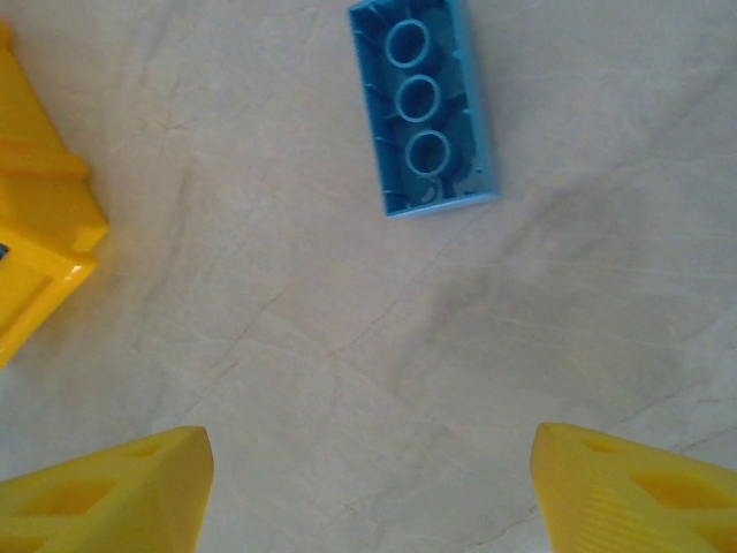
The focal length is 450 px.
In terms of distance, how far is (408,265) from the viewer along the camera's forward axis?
16.0cm

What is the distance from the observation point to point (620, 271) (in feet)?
0.434

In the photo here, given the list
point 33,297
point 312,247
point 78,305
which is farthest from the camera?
point 78,305

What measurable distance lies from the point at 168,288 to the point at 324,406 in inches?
3.67

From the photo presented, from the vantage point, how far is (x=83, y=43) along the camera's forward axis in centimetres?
21.7

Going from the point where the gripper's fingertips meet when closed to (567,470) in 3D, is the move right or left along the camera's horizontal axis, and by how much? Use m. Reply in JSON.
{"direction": "right", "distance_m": 0.034}

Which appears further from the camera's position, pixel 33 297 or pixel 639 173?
pixel 33 297

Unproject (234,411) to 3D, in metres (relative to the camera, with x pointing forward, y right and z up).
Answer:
(0.202, -0.058, -0.060)

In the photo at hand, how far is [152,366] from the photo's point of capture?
0.728 ft

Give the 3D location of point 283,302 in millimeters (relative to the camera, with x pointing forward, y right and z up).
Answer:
(184, -32, -10)

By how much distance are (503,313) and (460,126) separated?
0.061 m

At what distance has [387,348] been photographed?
0.547 feet

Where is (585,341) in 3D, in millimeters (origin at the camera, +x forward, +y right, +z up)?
(138, 68, -20)

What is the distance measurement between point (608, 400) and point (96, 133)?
0.248 metres

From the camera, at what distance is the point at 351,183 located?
0.544 feet

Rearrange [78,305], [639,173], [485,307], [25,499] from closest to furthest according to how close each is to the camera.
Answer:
1. [25,499]
2. [639,173]
3. [485,307]
4. [78,305]

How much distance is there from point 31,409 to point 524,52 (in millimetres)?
320

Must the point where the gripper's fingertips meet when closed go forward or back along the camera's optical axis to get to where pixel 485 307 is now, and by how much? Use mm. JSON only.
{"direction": "forward", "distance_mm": 57}

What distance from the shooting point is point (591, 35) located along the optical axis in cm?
12.9

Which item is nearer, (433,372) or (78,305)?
(433,372)

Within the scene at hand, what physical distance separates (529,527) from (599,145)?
4.93 inches

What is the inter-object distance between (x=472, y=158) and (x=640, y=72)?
0.165 feet

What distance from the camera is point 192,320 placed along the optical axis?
20.7cm

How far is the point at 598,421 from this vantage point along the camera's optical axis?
0.139m

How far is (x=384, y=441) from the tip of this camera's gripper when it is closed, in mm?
84

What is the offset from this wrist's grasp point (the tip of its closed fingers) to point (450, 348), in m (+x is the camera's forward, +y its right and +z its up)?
(0.064, 0.029, 0.011)

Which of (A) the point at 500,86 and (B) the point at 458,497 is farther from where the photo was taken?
(B) the point at 458,497
